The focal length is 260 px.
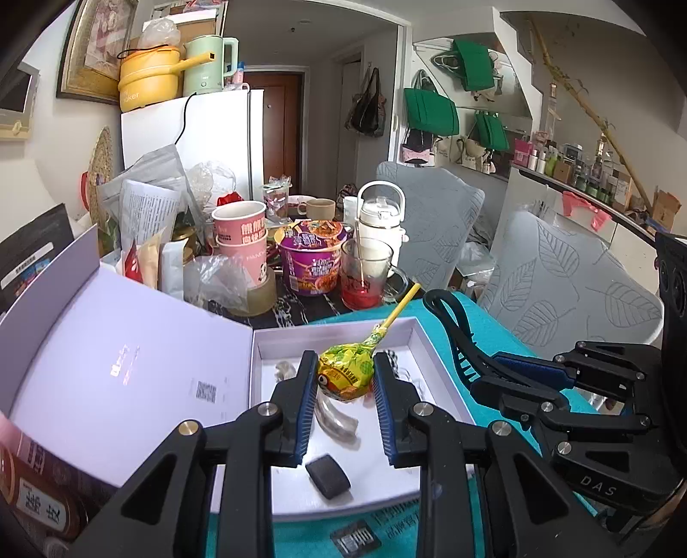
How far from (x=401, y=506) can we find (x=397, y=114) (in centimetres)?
193.0

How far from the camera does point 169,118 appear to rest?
21.36 inches

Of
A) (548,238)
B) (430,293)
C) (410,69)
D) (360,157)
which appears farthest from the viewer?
(360,157)

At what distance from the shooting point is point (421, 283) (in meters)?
0.718

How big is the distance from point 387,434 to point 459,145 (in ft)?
7.801

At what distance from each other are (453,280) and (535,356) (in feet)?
4.463

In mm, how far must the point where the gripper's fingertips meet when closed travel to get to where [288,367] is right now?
177

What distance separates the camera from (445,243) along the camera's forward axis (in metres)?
0.666

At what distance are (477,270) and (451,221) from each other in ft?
3.133

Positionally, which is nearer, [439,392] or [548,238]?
[439,392]

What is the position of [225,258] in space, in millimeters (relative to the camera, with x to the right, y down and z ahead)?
(-136, -37, 284)

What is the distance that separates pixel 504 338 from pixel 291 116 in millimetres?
3707

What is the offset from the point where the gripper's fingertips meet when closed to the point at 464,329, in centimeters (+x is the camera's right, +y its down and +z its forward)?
(7.4, -1.1, 1.5)

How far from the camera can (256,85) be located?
2521 millimetres

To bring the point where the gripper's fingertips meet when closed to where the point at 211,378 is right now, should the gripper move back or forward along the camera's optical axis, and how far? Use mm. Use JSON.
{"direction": "forward", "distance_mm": 83}

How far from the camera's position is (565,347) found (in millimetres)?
372

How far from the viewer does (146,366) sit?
175 millimetres

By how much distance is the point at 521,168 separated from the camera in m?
1.175

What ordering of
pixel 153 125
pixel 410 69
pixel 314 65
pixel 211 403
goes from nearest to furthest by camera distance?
1. pixel 211 403
2. pixel 153 125
3. pixel 410 69
4. pixel 314 65

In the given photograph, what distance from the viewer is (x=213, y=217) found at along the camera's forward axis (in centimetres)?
32.8

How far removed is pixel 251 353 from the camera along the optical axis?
269mm

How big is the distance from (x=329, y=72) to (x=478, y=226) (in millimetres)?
2419

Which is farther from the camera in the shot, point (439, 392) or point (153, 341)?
point (439, 392)

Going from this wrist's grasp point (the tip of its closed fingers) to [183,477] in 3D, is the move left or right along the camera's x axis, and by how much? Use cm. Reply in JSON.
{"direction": "left", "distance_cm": 3.9}

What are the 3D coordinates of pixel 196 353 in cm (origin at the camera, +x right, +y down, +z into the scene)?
(-14.1, 6.1, 22.2)

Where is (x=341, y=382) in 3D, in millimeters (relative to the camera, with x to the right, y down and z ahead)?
(0, 37, 102)

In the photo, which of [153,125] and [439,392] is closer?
[439,392]
